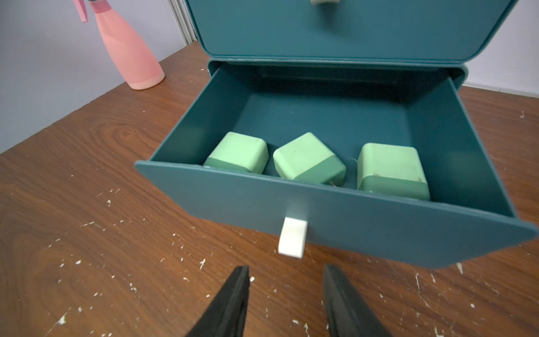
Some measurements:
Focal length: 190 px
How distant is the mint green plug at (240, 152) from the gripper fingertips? approx. 0.092 m
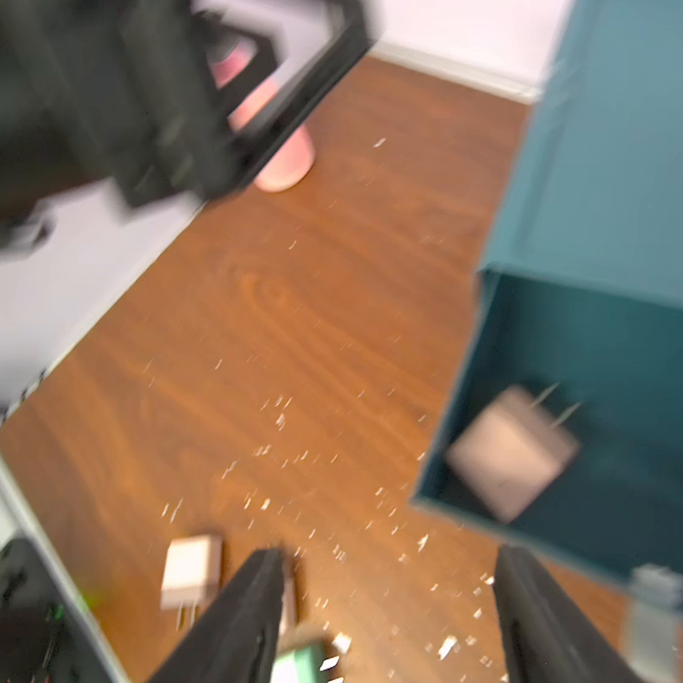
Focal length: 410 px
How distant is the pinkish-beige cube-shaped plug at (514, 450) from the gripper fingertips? approx. 0.110 m
